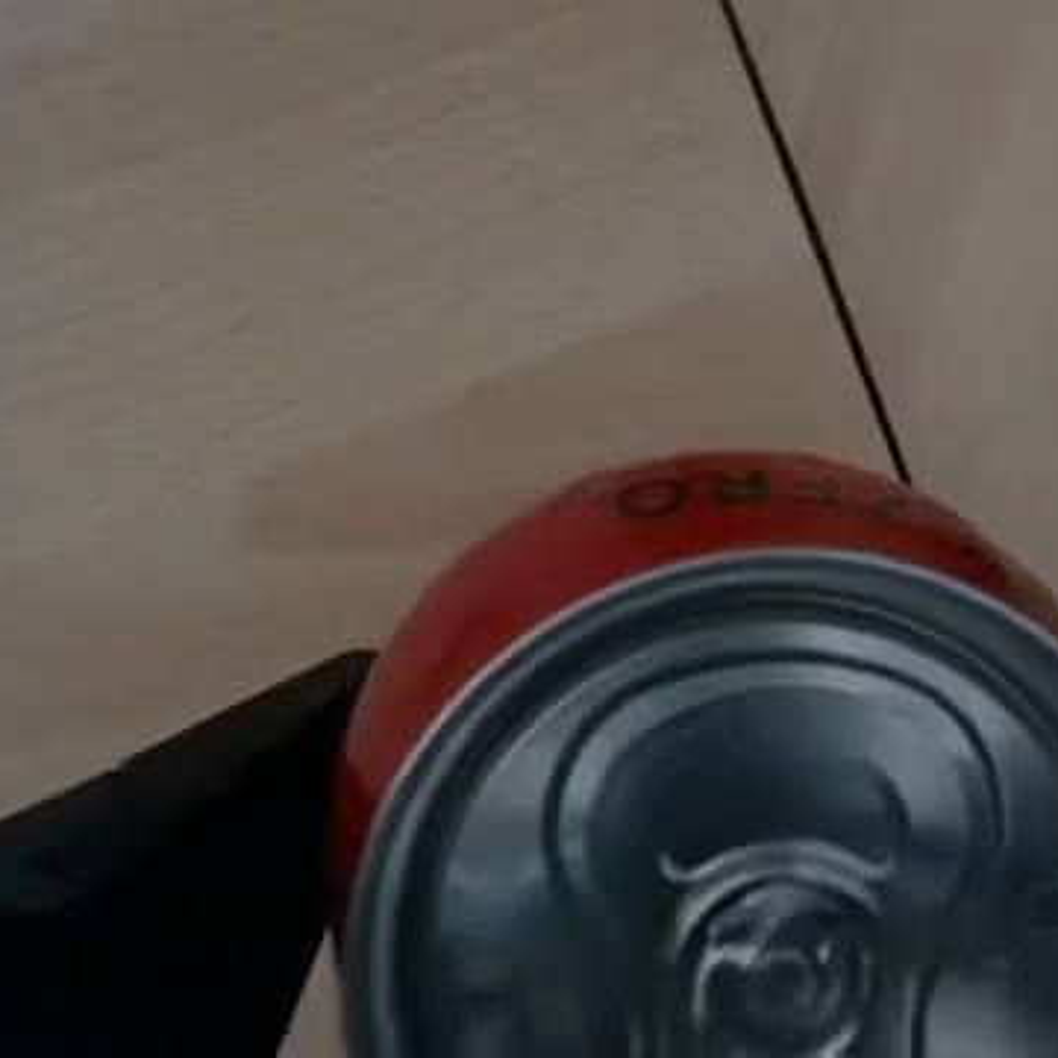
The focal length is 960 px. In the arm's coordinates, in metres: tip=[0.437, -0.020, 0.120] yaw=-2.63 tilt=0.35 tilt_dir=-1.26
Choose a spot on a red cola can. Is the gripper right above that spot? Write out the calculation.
Red cola can: pixel (756, 809)
Going straight down, the gripper lands at: (723, 703)
Error right in the picture ≈ -0.003 m
Error up in the picture ≈ -0.002 m
Picture right, in the arm's axes = (cos(yaw), sin(yaw)) = (cos(-2.63), sin(-2.63)) = (-0.872, -0.490)
Picture up, in the arm's axes = (-sin(yaw), cos(yaw)) = (0.490, -0.872)
Move = error right × picture right + error up × picture up = -0.003 × (-0.872, -0.490) + (-0.002) × (0.490, -0.872) = (0.002, 0.003) m
Goal = tip + move = (0.437, -0.020) + (0.002, 0.003) = (0.439, -0.017) m
Length of the move = √(0.002² + 0.003²) = 0.004 m
Lined up (within 0.02 m)? 0.004 < 0.02, so yes
